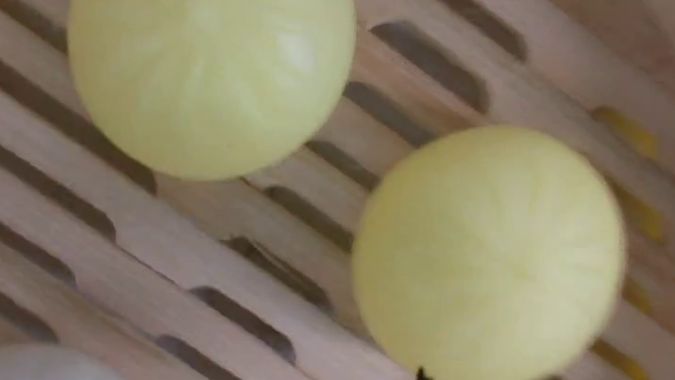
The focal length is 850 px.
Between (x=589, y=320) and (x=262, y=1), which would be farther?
(x=589, y=320)

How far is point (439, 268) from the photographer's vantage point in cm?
16.7

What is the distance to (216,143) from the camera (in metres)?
0.166

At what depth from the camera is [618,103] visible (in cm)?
20.0

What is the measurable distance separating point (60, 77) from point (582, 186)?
0.111 metres

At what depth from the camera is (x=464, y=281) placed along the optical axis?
167 millimetres

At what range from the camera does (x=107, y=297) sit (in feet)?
0.621

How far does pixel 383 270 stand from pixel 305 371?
3.7 centimetres

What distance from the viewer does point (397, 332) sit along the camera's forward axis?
0.584ft

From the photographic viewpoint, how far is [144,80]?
0.516ft

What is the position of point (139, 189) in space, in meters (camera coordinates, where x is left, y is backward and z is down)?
(0.044, -0.189, 0.000)

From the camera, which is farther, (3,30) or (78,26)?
(3,30)

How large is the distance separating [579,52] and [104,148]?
0.108 meters

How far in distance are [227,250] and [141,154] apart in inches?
1.33

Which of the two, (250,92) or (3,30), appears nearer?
(250,92)

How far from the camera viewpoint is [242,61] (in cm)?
15.6

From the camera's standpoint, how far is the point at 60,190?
187 mm

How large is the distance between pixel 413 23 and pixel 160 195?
68 mm

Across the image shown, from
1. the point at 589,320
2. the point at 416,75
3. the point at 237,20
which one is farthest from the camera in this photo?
the point at 416,75

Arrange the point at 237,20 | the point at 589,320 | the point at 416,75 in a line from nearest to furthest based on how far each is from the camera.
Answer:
the point at 237,20 < the point at 589,320 < the point at 416,75

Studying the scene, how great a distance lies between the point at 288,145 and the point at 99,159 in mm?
46

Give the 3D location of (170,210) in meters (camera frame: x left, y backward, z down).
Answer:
(0.037, -0.190, 0.005)

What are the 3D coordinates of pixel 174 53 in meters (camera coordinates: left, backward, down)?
(0.029, -0.154, -0.025)
